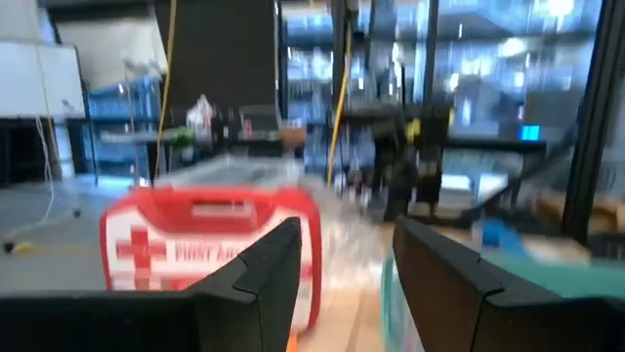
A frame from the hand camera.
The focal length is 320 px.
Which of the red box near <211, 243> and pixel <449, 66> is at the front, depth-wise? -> red box near <211, 243>
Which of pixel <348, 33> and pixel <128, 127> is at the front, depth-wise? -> pixel <348, 33>
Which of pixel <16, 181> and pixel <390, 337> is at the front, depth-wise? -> pixel <390, 337>
